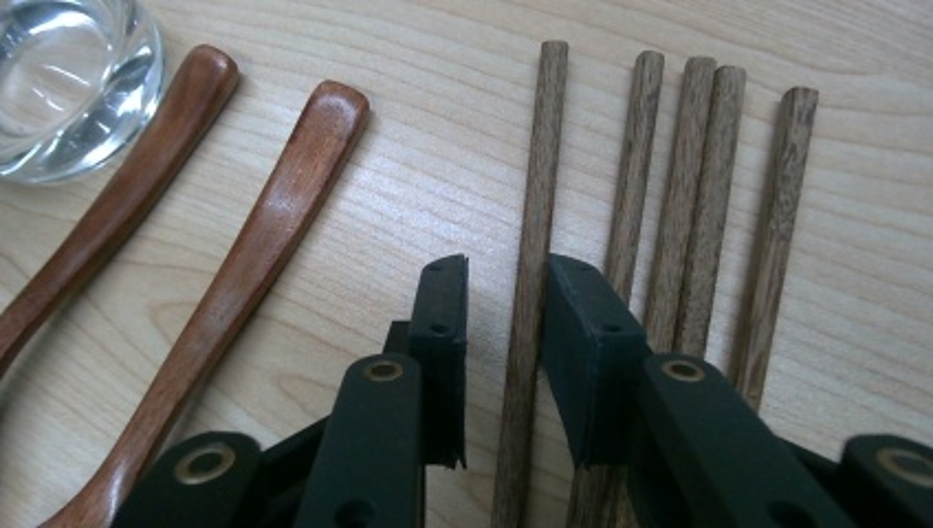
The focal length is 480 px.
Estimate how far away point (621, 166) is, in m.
0.118
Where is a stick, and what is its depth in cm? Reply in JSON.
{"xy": [513, 467], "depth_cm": 10.5}
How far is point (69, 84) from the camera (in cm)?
13.3
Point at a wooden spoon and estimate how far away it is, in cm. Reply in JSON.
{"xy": [199, 93], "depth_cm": 12.8}
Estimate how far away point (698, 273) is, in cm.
10.6
